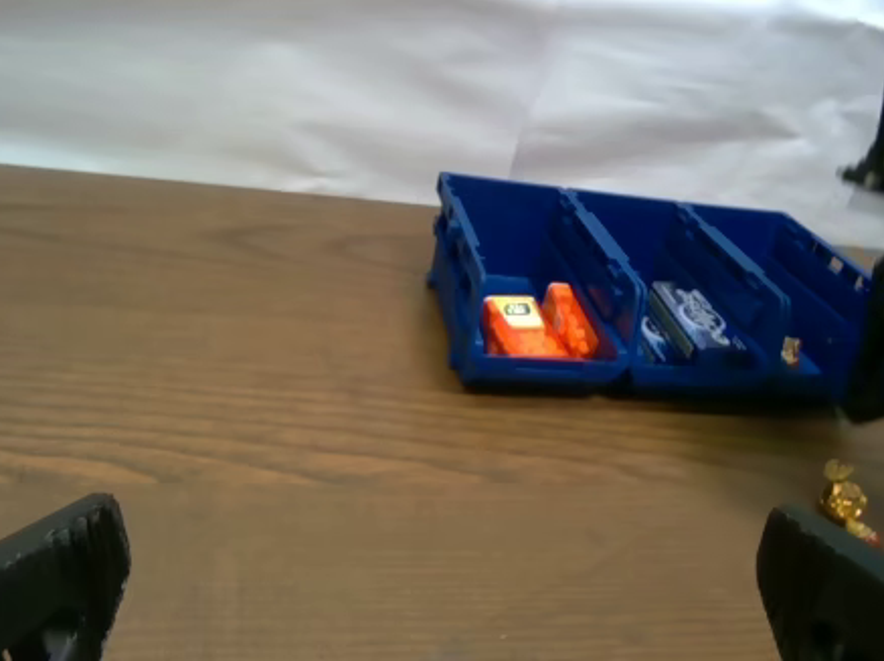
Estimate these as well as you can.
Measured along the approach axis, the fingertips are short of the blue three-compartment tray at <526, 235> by 0.42 metres.
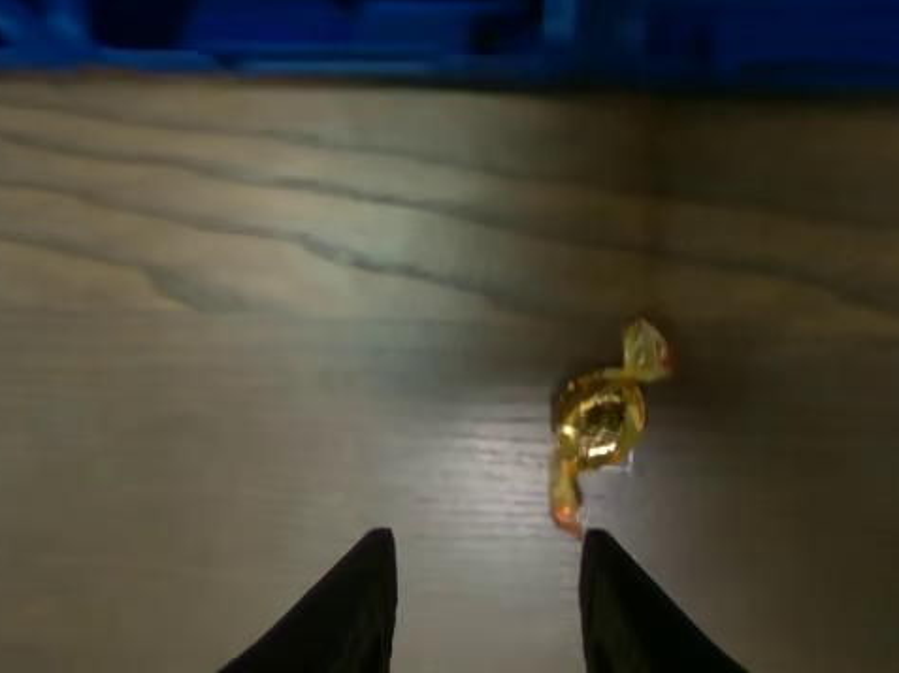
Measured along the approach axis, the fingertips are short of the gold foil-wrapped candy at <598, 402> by 0.05 metres.
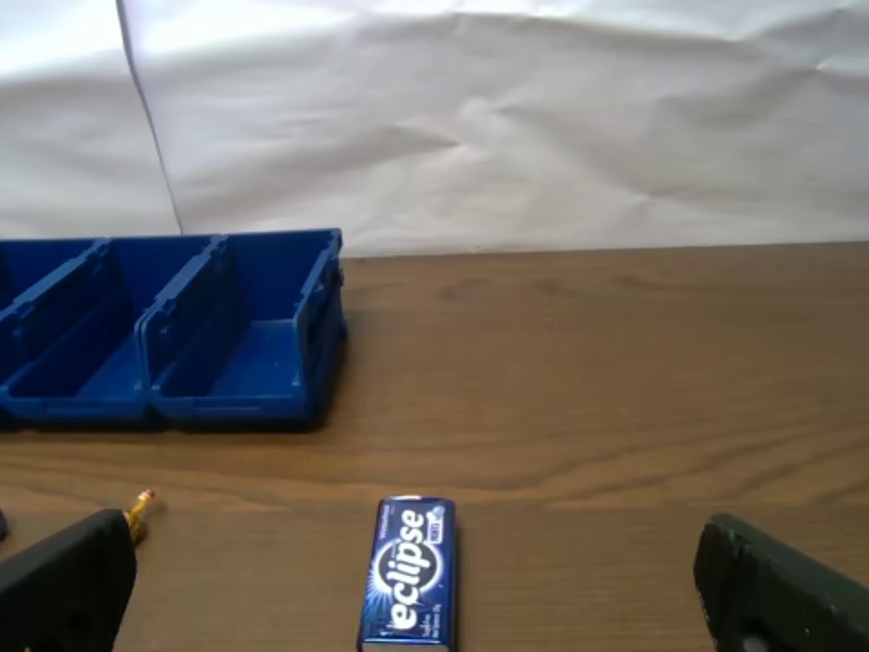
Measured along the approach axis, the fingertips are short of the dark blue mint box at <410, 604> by 0.09 metres.
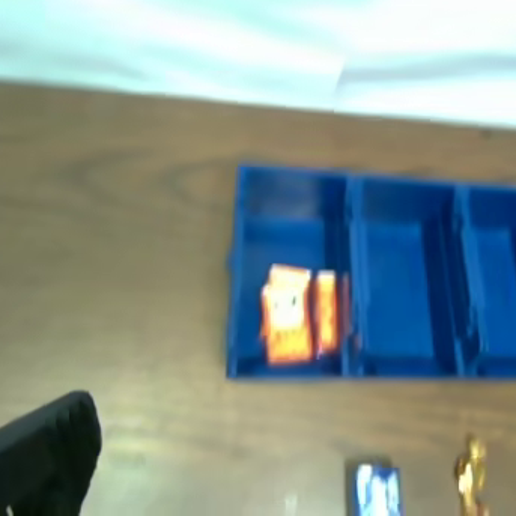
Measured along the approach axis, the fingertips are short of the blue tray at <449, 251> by 0.33 metres.
